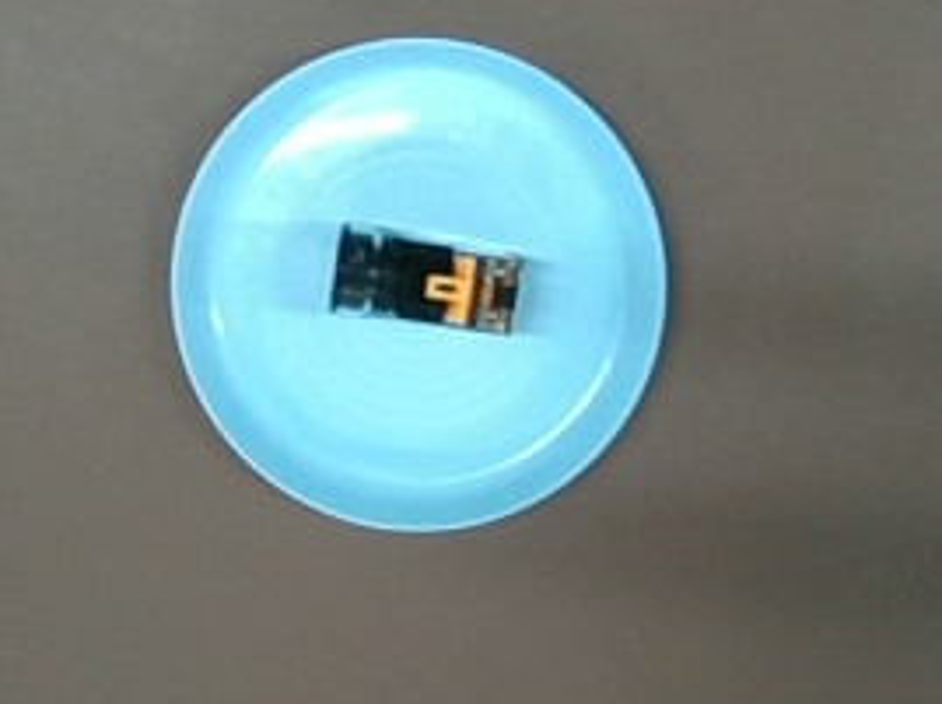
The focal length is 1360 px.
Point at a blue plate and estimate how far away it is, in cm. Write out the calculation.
Location: (400, 425)
Edges: (173, 285), (663, 285)
Apparent span = 663 - 173 = 490 px
Physical span ≈ 18.6 cm
Distance from the camera = focal length × physical span / apparent span = 1360 × 18.6 / 490 = 51.6 cm
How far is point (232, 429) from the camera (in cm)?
52.3
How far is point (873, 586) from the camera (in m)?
0.535
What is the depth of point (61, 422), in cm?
54.4
